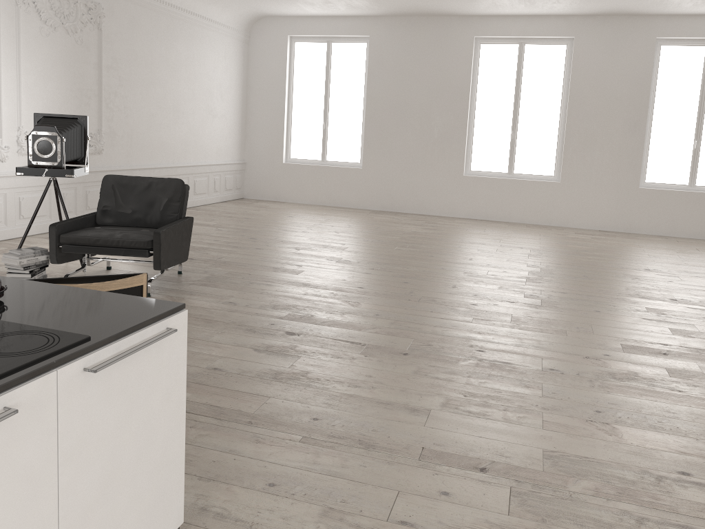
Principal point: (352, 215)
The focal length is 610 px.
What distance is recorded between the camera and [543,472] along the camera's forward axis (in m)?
2.76

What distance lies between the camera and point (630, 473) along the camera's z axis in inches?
110

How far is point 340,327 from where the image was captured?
4.69 metres

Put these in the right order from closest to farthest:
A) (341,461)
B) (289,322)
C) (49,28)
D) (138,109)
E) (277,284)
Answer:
1. (341,461)
2. (289,322)
3. (277,284)
4. (49,28)
5. (138,109)

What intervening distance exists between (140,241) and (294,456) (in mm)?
2936

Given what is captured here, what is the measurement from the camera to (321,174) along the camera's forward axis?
12650mm

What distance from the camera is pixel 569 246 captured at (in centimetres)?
909

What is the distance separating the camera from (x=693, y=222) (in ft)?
35.2

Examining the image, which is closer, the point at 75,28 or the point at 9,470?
the point at 9,470

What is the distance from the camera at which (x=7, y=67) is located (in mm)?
7134

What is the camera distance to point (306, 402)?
11.0 ft

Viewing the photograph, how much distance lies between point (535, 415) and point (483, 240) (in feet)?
19.7

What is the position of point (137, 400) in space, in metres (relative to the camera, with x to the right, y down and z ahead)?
(-0.63, 0.54, 1.80)

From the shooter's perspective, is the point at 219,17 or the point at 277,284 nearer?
the point at 277,284

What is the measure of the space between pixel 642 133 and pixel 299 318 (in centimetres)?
846

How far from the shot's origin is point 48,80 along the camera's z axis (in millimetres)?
7747

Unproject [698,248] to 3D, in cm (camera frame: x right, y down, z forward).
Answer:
(548, 51, 964)

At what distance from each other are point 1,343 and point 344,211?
10.4m

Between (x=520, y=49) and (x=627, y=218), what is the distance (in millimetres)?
3666

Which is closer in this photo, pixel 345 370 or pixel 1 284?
pixel 1 284

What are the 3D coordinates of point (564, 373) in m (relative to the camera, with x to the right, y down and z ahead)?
(1.39, 1.03, 3.99)

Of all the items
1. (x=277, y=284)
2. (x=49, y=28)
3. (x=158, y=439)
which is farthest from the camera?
(x=49, y=28)

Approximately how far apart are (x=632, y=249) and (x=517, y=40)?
14.8 ft
